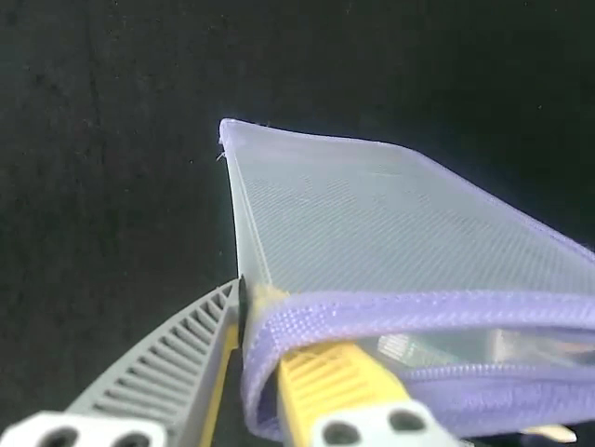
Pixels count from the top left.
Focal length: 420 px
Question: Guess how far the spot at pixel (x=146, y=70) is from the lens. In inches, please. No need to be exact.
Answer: Close to 12 in.

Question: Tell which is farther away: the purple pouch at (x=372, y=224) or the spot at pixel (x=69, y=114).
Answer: The spot at pixel (x=69, y=114) is farther.

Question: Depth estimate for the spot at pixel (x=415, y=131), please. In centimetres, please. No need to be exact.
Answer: It's about 30 cm away.

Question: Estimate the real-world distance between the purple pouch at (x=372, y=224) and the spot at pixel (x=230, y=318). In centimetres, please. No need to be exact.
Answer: They're about 10 cm apart.

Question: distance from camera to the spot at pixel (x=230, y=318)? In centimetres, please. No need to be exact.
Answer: The spot at pixel (x=230, y=318) sits about 12 cm away.

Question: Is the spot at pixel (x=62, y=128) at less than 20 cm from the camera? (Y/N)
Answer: N

